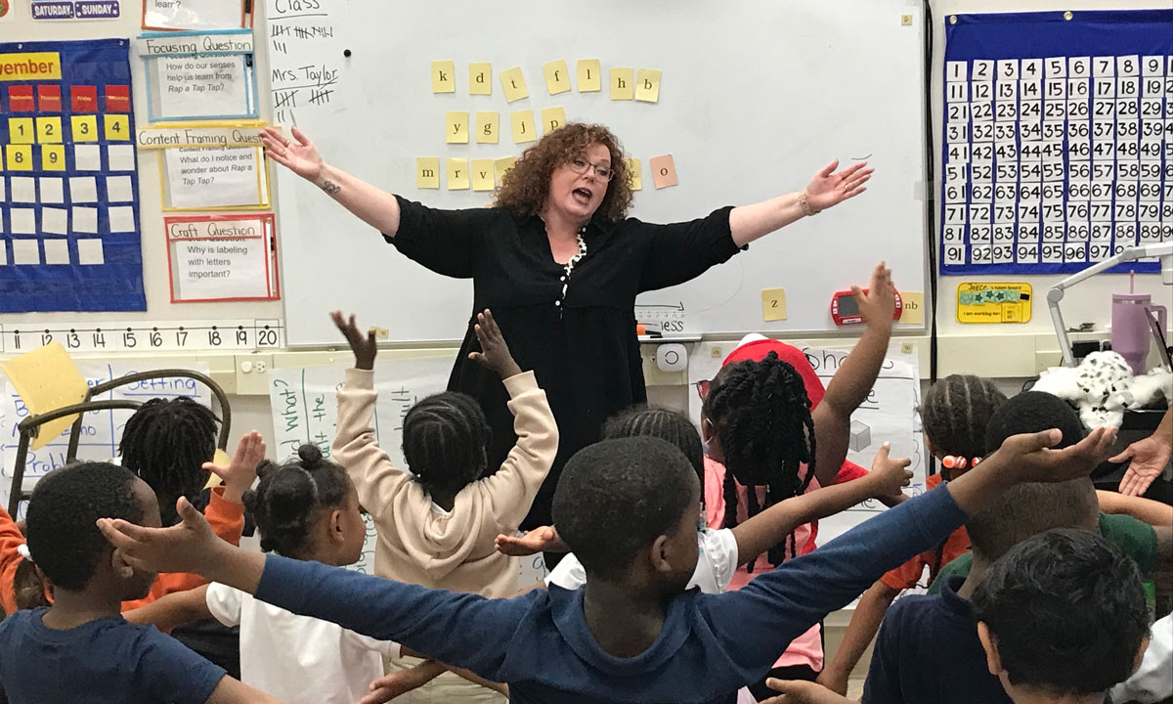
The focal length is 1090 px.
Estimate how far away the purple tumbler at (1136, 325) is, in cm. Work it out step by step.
Opposite edges: (1134, 274), (1131, 366)
Actual size ≈ 26.9 cm
Size in the image = √((1134 − 1131)² + (366 − 274)²) = 92 px
Depth = focal length × actual size / size in the image = 1090 × 26.9 / 92 = 318.7 cm
